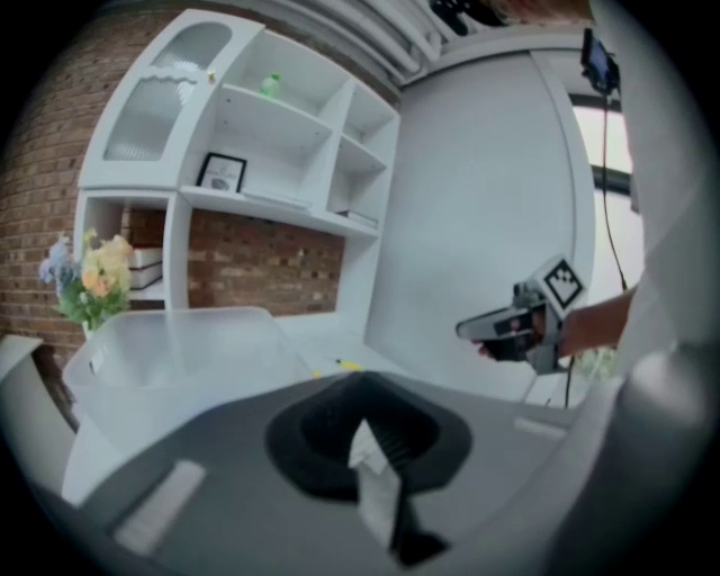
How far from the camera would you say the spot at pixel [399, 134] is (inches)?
38.5 in.
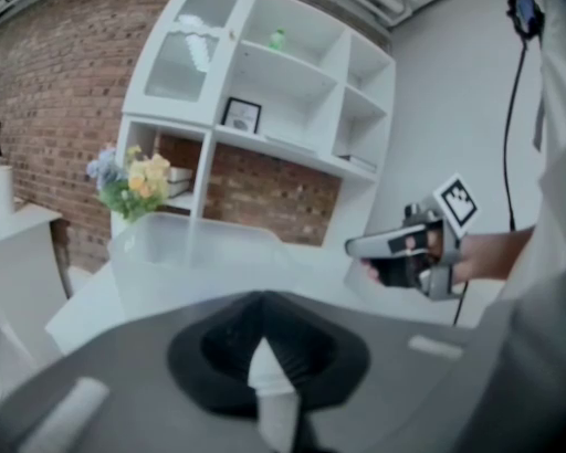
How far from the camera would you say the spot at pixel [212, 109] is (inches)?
15.2 in.
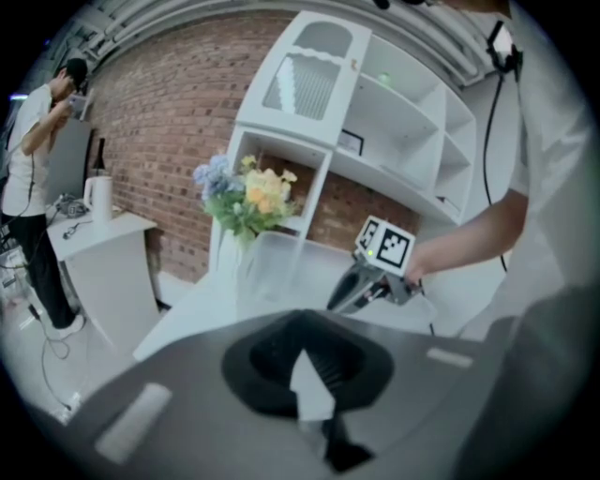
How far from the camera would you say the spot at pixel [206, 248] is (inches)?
29.7 in.
